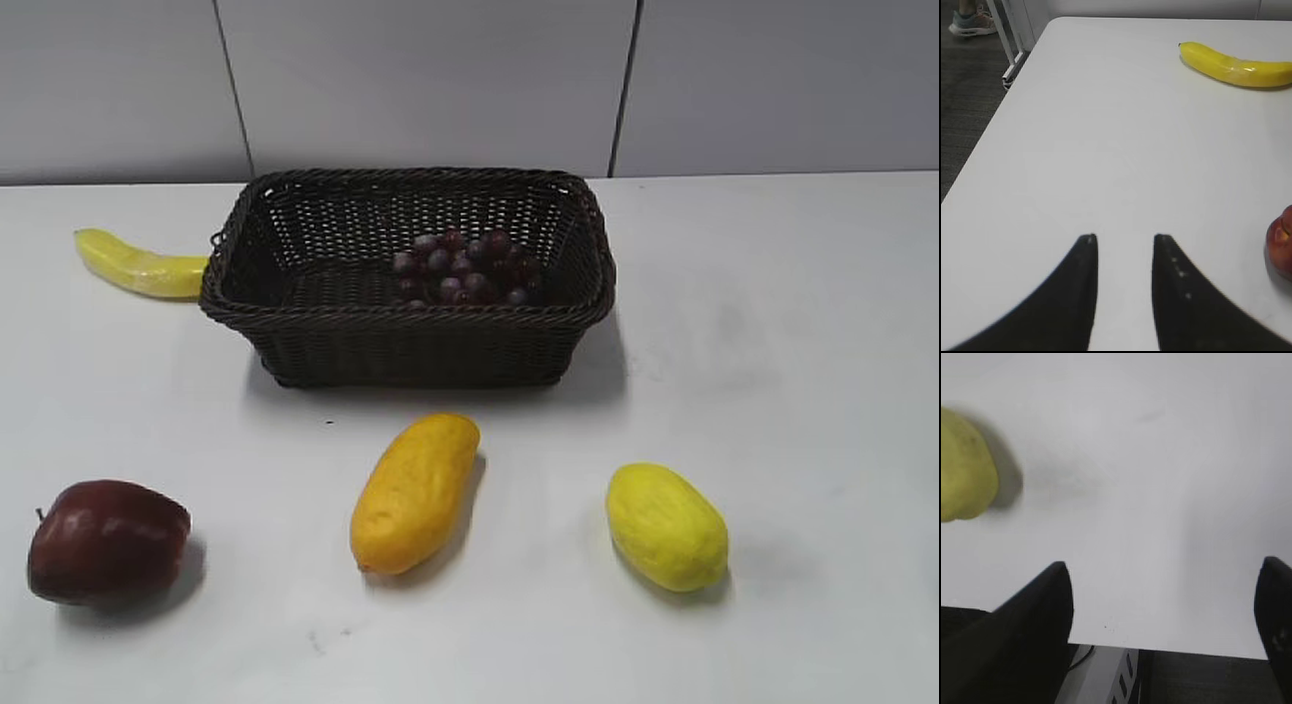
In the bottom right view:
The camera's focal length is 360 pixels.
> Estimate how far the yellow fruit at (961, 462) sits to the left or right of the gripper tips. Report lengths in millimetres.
123 millimetres left to line up with the yellow fruit at (961, 462).
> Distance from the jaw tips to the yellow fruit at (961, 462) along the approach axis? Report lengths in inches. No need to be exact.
Around 5 inches forward.
